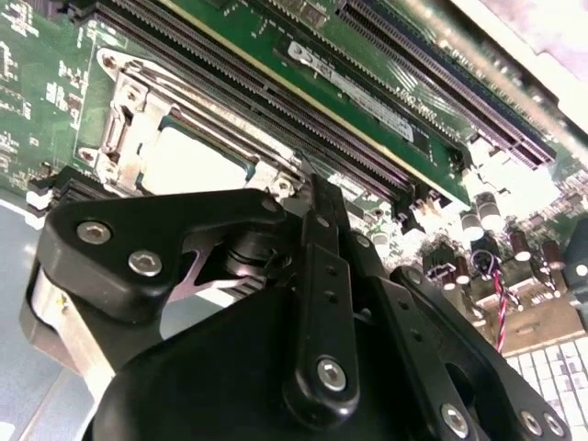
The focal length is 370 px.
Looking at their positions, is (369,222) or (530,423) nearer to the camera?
(530,423)

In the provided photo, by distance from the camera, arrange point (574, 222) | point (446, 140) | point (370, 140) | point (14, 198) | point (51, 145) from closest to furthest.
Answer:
point (370, 140) → point (446, 140) → point (574, 222) → point (51, 145) → point (14, 198)

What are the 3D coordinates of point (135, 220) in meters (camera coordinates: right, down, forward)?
(-0.035, 0.000, 0.081)

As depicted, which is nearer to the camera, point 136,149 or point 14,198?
point 136,149

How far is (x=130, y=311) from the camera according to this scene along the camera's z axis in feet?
0.225

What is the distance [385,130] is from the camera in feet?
0.362

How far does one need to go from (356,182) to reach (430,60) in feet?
0.194

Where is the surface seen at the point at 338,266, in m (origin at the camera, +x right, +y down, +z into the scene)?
(0.012, 0.012, 0.092)

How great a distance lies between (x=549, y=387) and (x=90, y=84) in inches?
8.80

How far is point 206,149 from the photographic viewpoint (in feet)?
0.484

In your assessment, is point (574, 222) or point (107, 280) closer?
point (107, 280)

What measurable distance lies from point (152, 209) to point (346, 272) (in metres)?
0.050

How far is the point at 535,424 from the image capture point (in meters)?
0.075

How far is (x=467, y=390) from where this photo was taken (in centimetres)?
8.8

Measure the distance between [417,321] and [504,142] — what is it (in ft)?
0.243

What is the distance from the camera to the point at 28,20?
0.427ft

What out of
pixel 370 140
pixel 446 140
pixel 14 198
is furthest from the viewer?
pixel 14 198

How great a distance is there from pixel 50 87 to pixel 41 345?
0.116m

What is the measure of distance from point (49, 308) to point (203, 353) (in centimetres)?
3.6

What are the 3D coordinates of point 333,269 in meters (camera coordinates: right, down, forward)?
(0.010, 0.013, 0.090)

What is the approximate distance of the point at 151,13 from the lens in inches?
4.59

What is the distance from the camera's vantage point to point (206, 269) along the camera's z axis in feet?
0.352

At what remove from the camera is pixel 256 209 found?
4.21 inches
